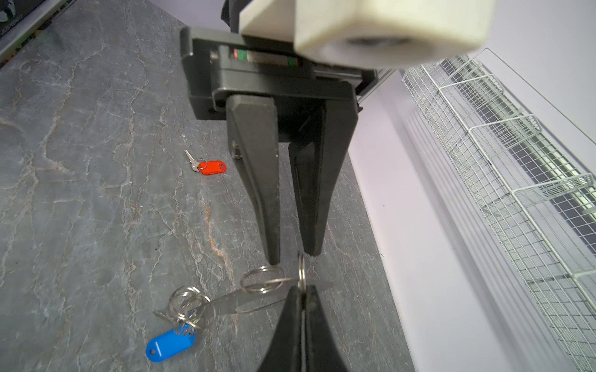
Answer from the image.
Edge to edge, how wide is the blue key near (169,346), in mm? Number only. 23
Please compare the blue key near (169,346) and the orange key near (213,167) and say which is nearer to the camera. blue key
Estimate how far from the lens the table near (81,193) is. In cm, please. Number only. 23.5
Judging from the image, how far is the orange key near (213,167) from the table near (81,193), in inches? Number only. 6.3
